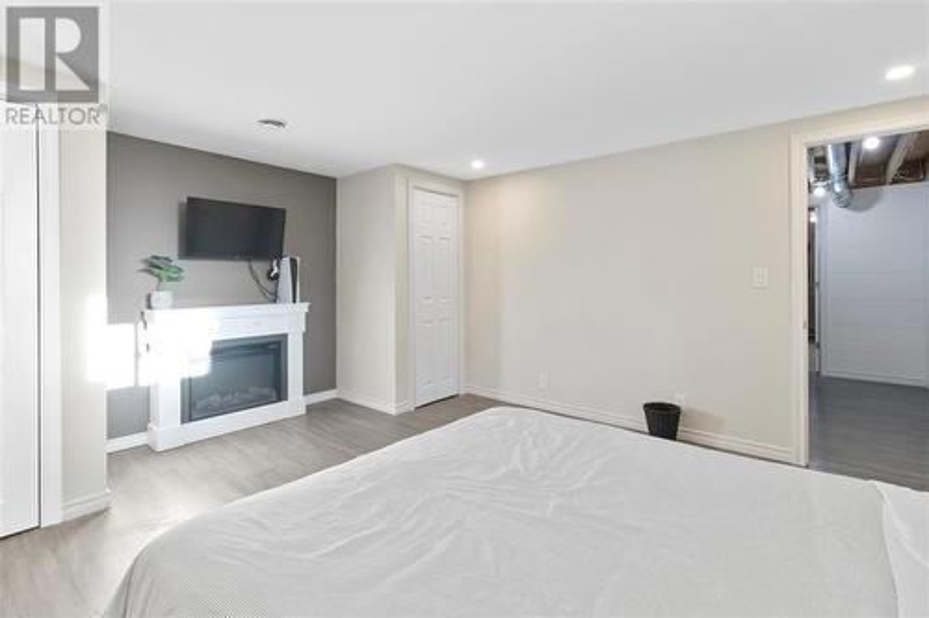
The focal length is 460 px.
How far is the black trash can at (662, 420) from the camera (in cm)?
354.3
